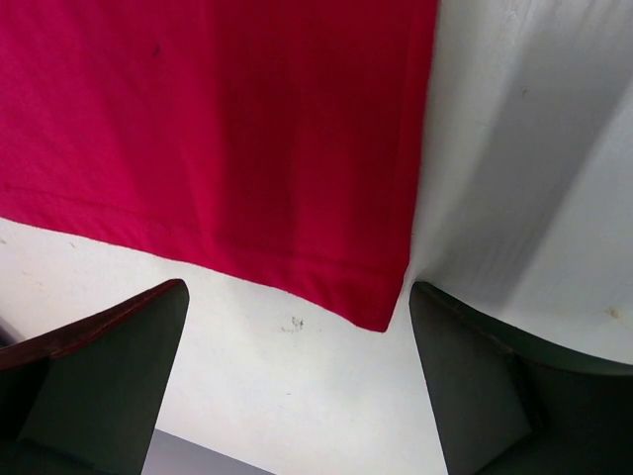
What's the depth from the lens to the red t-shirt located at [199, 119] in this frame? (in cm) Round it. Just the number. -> 12
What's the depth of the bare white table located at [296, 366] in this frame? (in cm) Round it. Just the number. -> 22
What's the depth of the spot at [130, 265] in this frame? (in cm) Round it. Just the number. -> 20
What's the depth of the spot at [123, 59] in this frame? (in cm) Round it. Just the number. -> 12
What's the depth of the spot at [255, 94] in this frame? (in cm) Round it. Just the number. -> 11
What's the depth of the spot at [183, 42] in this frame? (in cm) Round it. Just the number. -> 11
